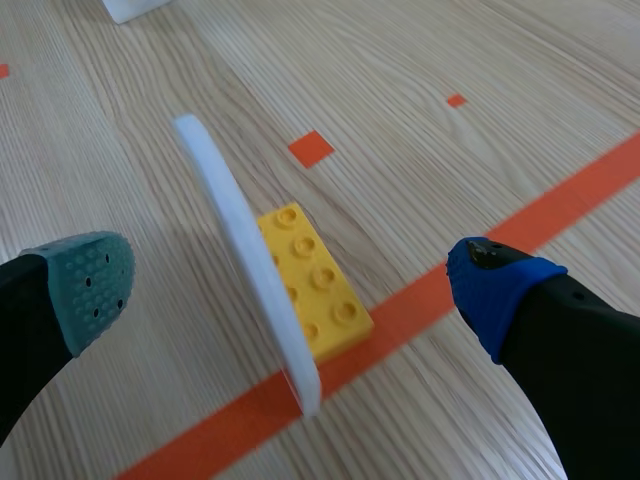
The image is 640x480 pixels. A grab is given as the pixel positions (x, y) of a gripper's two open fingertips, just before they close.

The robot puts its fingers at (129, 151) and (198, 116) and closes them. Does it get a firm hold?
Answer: No

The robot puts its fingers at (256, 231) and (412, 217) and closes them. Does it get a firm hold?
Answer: No

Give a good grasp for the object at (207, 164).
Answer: [[199, 238], [274, 205]]

